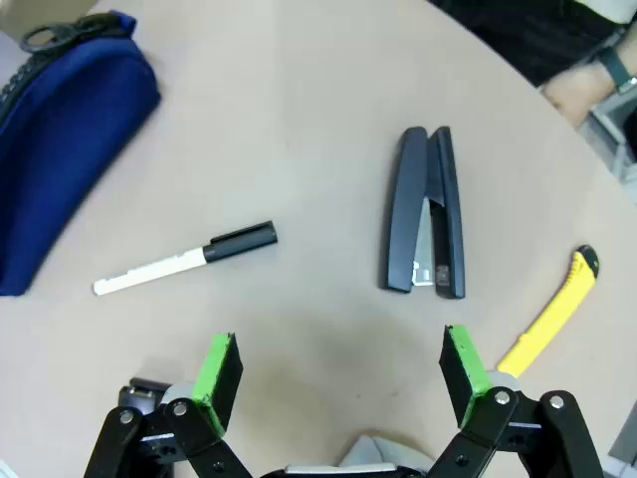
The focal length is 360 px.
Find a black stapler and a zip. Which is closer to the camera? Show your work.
Black stapler: at (425, 256), depth ≈ 24.0 cm
Zip: at (67, 35), depth ≈ 15.7 cm
Depths: 15.7 < 24.0
Closer: zip
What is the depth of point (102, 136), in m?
0.21
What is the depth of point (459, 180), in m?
0.27
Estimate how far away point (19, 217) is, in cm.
18.8
